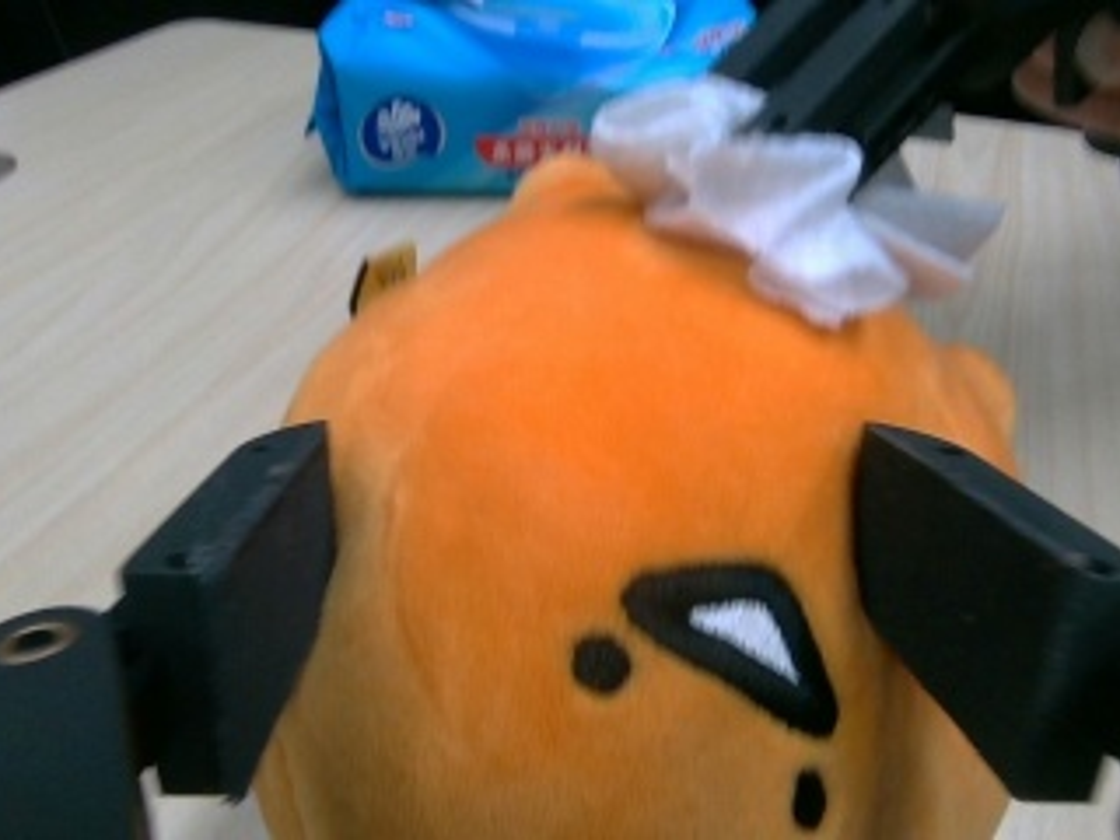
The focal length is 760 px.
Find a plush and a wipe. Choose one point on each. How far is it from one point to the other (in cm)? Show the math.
Plush: pixel (603, 670), depth ≈ 7.8 cm
Wipe: pixel (743, 190), depth ≈ 11.3 cm
Offset in the image plane ≈ 6.5 cm
Depth offset = 11.3 − 7.8 = 3.5 cm
Straight-line distance = √(offset in the image plane² + depth offset²) = √(6.5² + 3.5²) = 7.4 cm
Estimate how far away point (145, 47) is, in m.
0.511
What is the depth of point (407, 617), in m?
0.082
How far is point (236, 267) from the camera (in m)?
0.301
